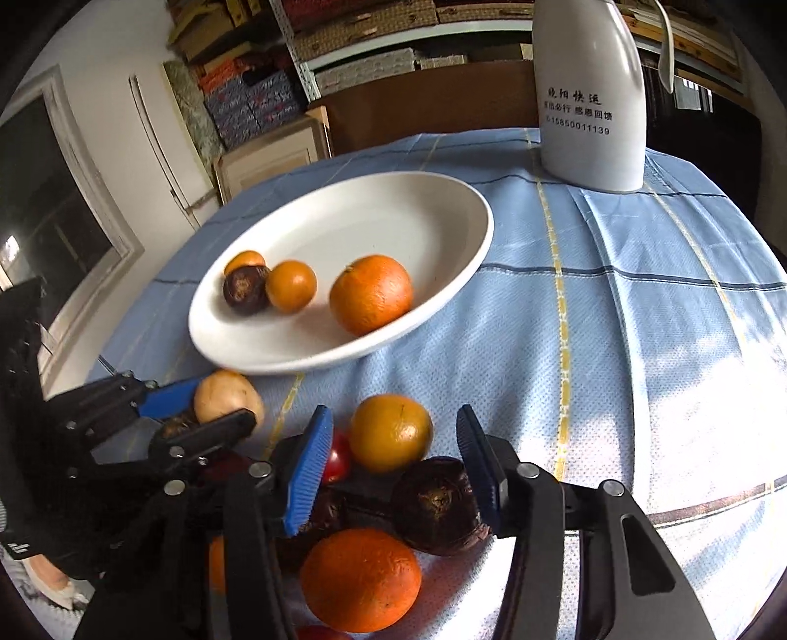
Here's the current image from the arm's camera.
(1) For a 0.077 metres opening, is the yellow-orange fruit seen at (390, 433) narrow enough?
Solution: Yes
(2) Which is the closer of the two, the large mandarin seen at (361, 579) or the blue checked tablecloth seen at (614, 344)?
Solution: I'd say the large mandarin.
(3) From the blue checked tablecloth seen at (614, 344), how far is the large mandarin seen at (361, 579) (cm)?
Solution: Around 16.8 centimetres, point to point.
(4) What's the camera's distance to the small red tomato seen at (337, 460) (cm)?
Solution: Around 12.4 centimetres.
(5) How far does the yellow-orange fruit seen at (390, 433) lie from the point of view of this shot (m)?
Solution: I'd estimate 0.115 metres.
